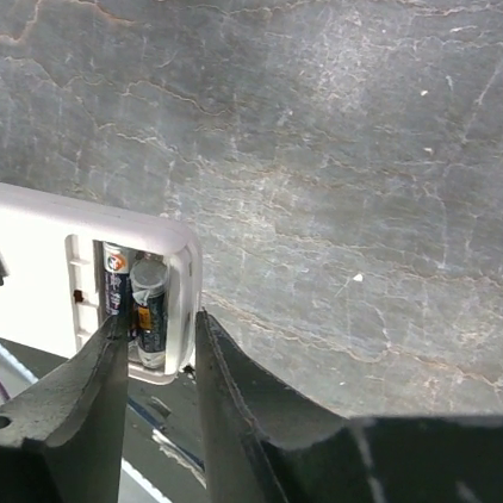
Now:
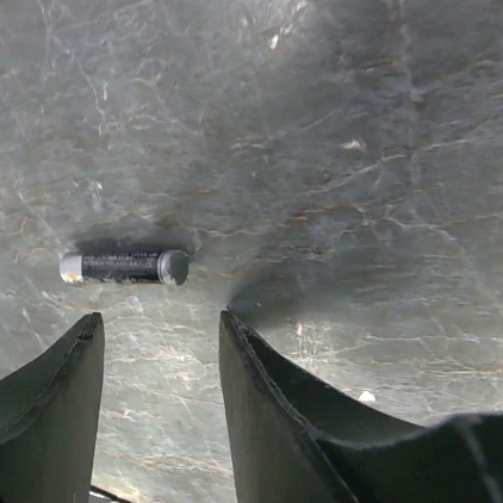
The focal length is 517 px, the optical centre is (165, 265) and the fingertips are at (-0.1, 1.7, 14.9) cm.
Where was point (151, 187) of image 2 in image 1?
[320, 127]
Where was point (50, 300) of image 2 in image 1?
[200, 162]
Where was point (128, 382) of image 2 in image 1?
[213, 231]
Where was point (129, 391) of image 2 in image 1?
[209, 238]
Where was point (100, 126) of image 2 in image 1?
[315, 85]
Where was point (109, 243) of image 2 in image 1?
[271, 144]
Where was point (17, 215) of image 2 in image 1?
[222, 105]
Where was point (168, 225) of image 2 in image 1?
[314, 149]
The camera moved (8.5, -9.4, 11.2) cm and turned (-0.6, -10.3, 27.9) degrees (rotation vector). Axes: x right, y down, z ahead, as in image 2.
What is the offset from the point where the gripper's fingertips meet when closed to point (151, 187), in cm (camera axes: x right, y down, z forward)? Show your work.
In image 1: (320, 127)
Lens distortion: small
Corrected for the turn = (320, 127) rotated by (0.6, 10.3, -27.9) degrees = (333, 30)
Disparity in x = 333 − 151 = 182 px
Pixels from centre = 333 − 165 = 168 px
Depth = (focal length × move right − pixels from centre × move ahead) / disparity = (517 × 8.5 − 168 × 11.2) / 182 = (4394.5 − 1881.6) / 182 = 2512.9 / 182 = 13.8 cm
Right of the camera = (x − centre x) × depth / focal length = (151 − 165) × 13.8 / 517 = -0.4 cm
Down from the camera = (y − centre y) × depth / focal length = (187 − 265) × 13.8 / 517 = -2.1 cm
From the fingertips = (right, down, depth) − fingertips = (-0.4, -2.1, 13.8) − (-0.1, 1.7, 14.9) = (-0.3, -3.8, -1.1) cm
Would closing now pinch that exact spot? no
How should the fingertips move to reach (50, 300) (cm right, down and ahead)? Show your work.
In image 1: (200, 162)
Lens distortion: small
Corrected for the turn = (200, 162) rotated by (0.6, 10.3, -27.9) degrees = (236, 127)
Disparity in x = 236 − 50 = 186 px
Pixels from centre = 236 − 165 = 71 px
Depth = (focal length × move right − pixels from centre × move ahead) / disparity = (517 × 8.5 − 71 × 11.2) / 186 = (4394.5 − 795.2) / 186 = 3599.3 / 186 = 19.4 cm
Right of the camera = (x − centre x) × depth / focal length = (50 − 165) × 19.4 / 517 = -4.3 cm
Down from the camera = (y − centre y) × depth / focal length = (300 − 265) × 19.4 / 517 = 1.3 cm
From the fingertips = (right, down, depth) − fingertips = (-4.3, 1.3, 19.4) − (-0.1, 1.7, 14.9) = (-4.2, -0.4, 4.5) cm
Would closing now pinch that exact spot? no
